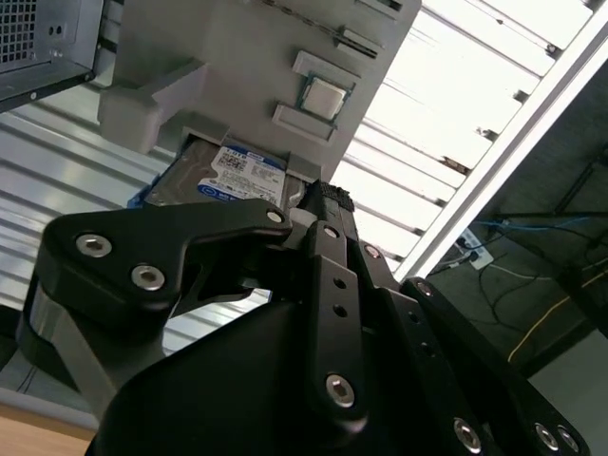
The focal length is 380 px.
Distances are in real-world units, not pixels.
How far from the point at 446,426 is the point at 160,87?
0.24 metres

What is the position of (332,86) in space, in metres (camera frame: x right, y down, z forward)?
(0.025, -0.115, 0.314)

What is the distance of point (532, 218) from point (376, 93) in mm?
1124

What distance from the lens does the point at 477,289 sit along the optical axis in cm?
148.3

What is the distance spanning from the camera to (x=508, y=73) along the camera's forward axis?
32.2cm

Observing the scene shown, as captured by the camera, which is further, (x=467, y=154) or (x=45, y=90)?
(x=467, y=154)

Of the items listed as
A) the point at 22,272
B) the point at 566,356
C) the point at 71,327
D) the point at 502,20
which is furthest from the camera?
the point at 566,356

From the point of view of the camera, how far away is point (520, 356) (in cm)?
168.7

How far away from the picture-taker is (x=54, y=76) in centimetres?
28.3

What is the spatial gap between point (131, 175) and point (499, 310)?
1568 mm

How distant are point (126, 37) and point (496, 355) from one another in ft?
1.15

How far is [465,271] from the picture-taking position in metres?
1.44

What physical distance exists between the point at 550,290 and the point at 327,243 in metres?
1.69

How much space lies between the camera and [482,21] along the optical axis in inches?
11.89

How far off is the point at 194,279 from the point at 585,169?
4.836 feet

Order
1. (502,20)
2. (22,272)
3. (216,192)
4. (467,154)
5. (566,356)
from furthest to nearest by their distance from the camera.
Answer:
(566,356) → (22,272) → (467,154) → (502,20) → (216,192)

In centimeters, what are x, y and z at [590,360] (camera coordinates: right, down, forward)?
(117.1, 55.1, 151.3)

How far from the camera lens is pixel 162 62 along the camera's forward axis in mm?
321

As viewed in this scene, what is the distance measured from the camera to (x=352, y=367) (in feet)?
0.24

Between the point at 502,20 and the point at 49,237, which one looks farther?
the point at 502,20

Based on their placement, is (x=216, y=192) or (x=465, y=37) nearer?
(x=216, y=192)

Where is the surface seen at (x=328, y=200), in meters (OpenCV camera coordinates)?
(0.011, -0.010, 0.156)

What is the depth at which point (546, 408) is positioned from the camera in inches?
3.52
